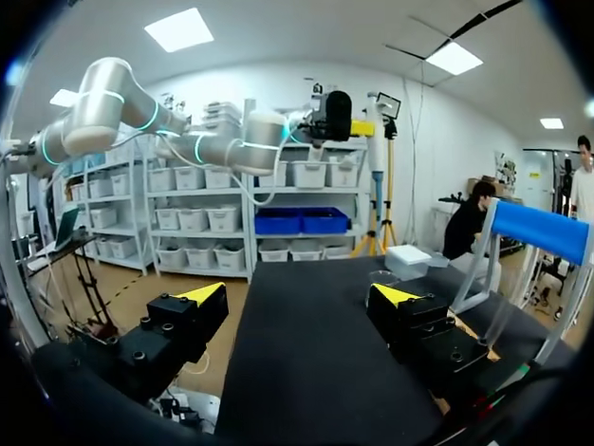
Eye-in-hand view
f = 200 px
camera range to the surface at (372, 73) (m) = 1.98
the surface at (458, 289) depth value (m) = 0.41
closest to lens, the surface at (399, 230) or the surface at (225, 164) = surface at (225, 164)
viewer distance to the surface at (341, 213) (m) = 2.04
